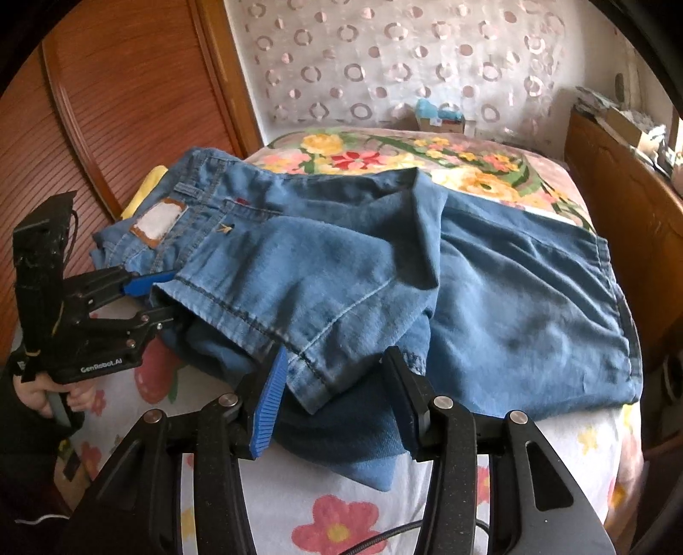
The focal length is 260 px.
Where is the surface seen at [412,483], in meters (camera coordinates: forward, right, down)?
(0.119, 0.047, 0.120)

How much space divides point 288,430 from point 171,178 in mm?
444

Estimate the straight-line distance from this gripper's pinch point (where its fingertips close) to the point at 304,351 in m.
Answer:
0.016

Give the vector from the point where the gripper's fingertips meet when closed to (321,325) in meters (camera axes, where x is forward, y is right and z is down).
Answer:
(0.007, -0.008, -0.015)

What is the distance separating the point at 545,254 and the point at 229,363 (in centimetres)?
28.5

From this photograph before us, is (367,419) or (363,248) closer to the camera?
(367,419)

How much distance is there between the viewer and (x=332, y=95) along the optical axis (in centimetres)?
159.6

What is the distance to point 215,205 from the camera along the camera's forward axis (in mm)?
278

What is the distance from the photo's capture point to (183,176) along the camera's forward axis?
0.301 meters

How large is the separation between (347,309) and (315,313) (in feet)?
0.057

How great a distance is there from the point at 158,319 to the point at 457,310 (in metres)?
0.223

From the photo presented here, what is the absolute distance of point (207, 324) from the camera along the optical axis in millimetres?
166

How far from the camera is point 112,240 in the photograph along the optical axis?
26.0 cm

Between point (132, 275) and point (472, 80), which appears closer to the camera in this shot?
point (132, 275)

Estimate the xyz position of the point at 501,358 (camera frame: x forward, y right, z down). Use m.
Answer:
(0.149, 0.116, 0.052)

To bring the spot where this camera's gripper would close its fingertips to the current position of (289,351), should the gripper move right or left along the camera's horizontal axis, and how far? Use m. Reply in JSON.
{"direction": "left", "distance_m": 0.024}

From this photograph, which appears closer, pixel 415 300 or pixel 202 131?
pixel 415 300

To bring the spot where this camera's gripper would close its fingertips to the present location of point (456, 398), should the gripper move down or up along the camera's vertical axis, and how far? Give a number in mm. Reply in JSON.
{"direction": "down", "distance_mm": 33}

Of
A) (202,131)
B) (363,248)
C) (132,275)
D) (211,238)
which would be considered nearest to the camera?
(363,248)

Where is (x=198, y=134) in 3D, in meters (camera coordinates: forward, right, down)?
(0.876, -0.575, -0.631)

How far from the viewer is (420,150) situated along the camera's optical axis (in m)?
0.961

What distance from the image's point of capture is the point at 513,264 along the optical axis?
0.190 meters

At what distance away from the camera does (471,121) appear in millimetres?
1396

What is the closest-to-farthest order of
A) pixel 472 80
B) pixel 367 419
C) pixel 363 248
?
pixel 367 419, pixel 363 248, pixel 472 80

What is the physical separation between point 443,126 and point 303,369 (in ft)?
5.731

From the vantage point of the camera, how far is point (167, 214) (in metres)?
0.279

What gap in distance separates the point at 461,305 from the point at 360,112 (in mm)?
1954
